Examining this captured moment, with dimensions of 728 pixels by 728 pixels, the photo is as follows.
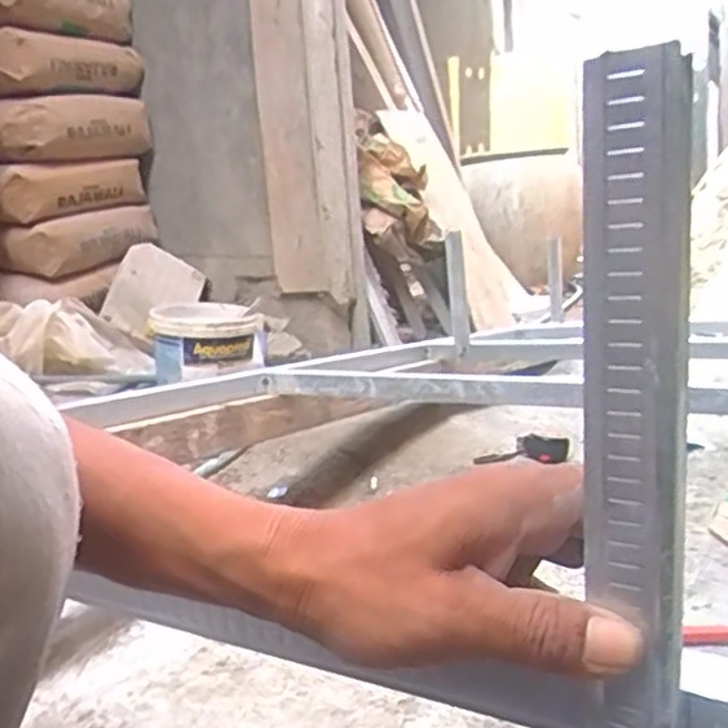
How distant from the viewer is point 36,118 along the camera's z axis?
6.551ft

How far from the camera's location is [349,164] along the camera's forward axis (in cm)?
213.7

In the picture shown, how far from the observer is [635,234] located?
233 millimetres

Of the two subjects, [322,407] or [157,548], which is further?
[322,407]

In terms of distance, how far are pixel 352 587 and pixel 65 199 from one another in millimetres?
1968

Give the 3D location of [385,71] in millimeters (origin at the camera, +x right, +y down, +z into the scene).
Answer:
(74, -966, 2743)

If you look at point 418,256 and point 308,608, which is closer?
point 308,608

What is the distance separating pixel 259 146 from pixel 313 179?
193 millimetres

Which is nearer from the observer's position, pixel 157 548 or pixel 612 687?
pixel 612 687

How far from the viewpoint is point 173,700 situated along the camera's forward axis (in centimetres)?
76.2

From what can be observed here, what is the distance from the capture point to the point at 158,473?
0.295 meters

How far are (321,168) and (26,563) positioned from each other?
1892mm

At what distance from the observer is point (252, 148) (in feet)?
6.869

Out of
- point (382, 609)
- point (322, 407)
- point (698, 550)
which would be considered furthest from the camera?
point (322, 407)

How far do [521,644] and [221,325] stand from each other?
4.463ft

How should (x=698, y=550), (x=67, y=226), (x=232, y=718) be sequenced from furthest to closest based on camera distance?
(x=67, y=226) > (x=698, y=550) > (x=232, y=718)

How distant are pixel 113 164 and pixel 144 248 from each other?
0.226 m

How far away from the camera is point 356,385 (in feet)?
3.483

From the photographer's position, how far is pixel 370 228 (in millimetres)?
2225

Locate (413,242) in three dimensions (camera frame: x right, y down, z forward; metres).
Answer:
(0.140, -0.342, 2.322)

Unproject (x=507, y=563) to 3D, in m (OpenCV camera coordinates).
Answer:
(0.046, 0.064, 0.259)

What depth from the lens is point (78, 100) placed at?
2.091m

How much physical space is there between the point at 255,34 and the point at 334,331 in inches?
30.02
